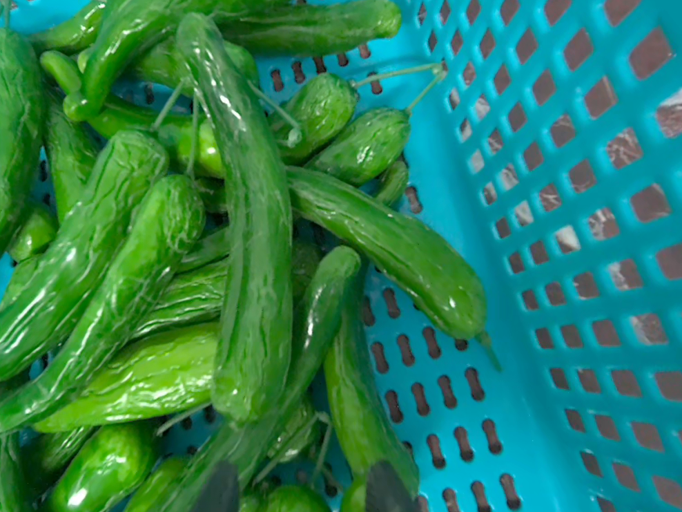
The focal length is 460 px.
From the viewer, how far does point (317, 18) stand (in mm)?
179

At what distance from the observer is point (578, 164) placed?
4.69 inches

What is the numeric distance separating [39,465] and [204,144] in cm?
12.6

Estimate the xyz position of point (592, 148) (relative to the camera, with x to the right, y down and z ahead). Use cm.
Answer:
(5.8, -2.4, 11.2)

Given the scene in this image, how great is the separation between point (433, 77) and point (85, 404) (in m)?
0.173

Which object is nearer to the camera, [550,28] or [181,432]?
[550,28]

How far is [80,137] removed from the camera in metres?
0.183

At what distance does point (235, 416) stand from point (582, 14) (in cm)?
12.4

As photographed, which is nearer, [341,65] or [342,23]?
[342,23]

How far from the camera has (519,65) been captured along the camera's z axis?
132 millimetres

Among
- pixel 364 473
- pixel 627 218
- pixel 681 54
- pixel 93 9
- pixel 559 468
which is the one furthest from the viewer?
pixel 93 9

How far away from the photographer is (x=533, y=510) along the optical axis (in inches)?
6.82

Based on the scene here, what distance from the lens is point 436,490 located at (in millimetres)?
176

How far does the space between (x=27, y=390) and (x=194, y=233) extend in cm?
7.4

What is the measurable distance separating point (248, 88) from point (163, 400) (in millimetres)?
100

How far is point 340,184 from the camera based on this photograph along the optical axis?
0.158m

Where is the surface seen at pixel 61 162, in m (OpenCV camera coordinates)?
(-0.114, -0.036, 0.176)

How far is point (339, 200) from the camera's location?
15.4 centimetres

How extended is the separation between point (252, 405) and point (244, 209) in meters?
0.053

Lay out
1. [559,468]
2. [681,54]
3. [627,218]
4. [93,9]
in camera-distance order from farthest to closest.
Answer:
[93,9]
[559,468]
[627,218]
[681,54]

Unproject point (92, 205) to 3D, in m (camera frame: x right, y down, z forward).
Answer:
(-0.081, -0.016, 0.144)

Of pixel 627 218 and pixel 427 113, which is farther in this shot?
pixel 427 113

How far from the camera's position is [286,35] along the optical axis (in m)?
0.182
